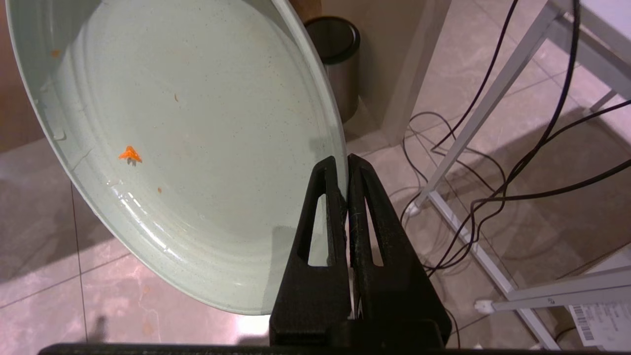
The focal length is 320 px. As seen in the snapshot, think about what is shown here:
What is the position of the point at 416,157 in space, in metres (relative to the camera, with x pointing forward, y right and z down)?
(1.099, 0.346, -0.074)

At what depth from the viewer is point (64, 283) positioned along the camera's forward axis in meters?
0.98

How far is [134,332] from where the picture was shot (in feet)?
2.99

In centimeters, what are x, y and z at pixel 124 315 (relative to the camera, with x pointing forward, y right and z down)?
(93.0, -56.3, 40.3)

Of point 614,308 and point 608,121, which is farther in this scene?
point 608,121

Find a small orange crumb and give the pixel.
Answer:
(130, 155)

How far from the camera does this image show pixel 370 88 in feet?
3.55

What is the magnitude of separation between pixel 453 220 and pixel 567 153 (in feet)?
1.93

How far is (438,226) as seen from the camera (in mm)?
992

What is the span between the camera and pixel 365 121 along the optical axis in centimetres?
117.2

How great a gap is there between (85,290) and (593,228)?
1.58 m

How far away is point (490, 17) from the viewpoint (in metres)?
1.36

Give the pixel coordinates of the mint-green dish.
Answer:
(196, 138)

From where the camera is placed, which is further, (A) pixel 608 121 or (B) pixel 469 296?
(A) pixel 608 121

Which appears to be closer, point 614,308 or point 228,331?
point 614,308

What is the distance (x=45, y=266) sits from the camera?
1.00 metres

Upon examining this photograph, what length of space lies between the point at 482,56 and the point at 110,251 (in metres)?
1.53

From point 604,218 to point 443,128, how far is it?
55.9 cm

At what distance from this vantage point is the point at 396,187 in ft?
3.47
